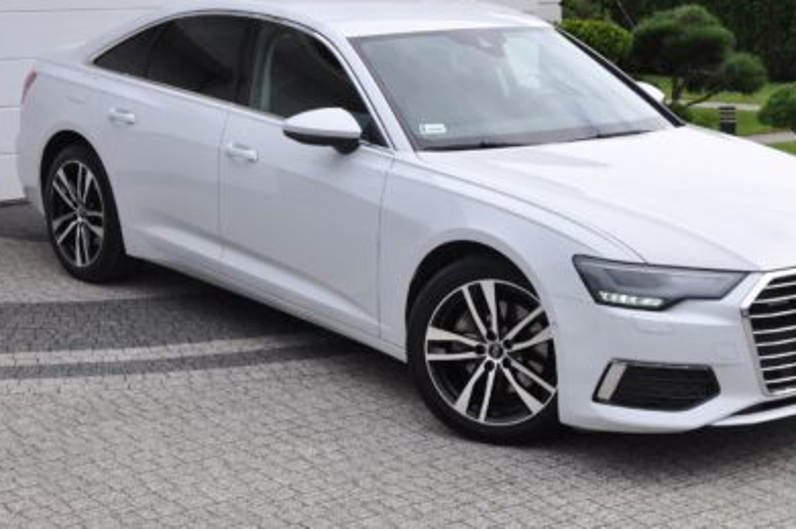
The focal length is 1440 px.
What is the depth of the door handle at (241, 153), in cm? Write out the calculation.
Edges: (224, 147), (258, 157)
Physical size ~ 14.8 cm
Apparent size = sqrt((258 - 224)**2 + (157 - 147)**2) = 35 px
Depth = focal length * physical size / apparent size = 1440 * 14.8 / 35 = 608.9 cm
